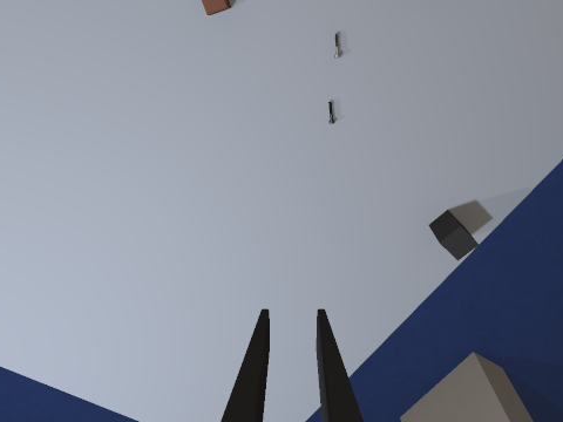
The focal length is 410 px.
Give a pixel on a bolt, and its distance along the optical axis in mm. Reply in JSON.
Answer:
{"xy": [331, 114], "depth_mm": 365}

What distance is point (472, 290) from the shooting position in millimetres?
1524

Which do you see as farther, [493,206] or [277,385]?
[277,385]

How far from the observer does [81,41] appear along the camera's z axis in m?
0.35

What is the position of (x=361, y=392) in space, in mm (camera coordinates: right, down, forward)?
(358, 800, 1777)

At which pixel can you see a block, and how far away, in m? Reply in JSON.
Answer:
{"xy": [453, 235], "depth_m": 0.376}

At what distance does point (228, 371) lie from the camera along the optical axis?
0.51 meters

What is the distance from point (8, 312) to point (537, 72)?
60.0cm

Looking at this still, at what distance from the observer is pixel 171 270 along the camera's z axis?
450 mm

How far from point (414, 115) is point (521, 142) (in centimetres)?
10.8

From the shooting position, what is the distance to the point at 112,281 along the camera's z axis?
45.9 cm

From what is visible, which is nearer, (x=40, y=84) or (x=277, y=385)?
(x=40, y=84)

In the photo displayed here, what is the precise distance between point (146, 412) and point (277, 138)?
1.345 ft

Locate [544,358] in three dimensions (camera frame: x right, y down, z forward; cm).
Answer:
(111.9, 62.5, 165.8)

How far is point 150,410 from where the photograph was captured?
21.52 inches

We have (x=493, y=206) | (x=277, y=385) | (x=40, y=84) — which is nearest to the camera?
(x=40, y=84)

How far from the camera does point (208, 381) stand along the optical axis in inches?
20.49

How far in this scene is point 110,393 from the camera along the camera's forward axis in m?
0.54

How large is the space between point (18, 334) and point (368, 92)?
0.48m
